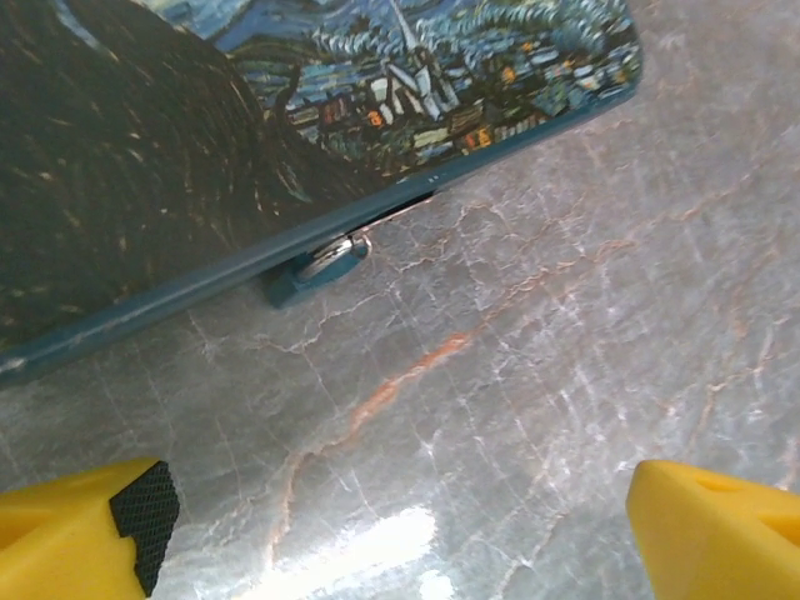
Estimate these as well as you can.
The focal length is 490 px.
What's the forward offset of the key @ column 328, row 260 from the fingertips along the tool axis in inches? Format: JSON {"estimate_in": 1.5}
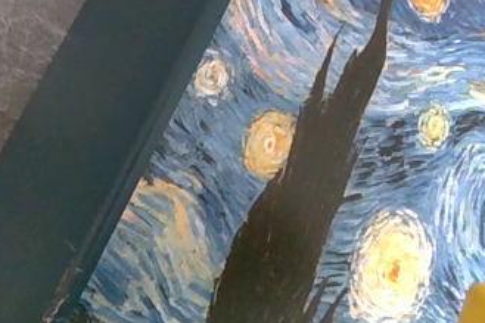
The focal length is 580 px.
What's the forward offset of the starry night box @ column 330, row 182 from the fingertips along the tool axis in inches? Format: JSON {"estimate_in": 0.7}
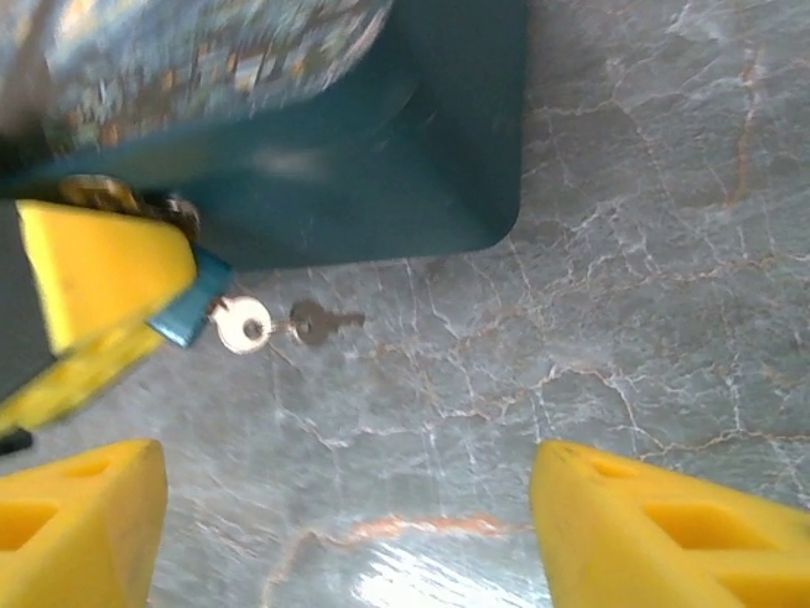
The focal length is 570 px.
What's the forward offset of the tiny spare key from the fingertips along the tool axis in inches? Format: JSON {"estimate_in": 4.4}
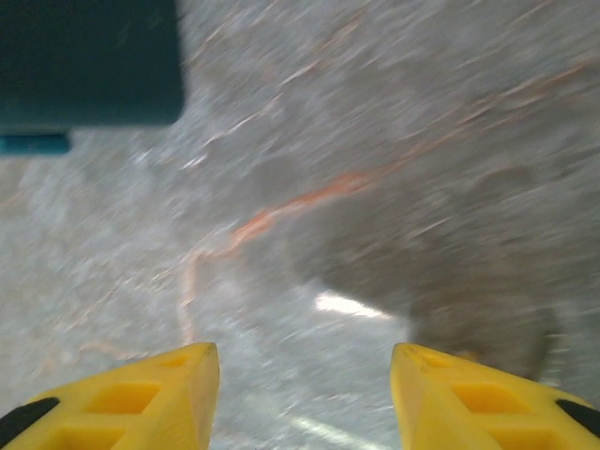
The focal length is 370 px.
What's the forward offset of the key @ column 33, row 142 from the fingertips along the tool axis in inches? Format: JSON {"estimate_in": 3.2}
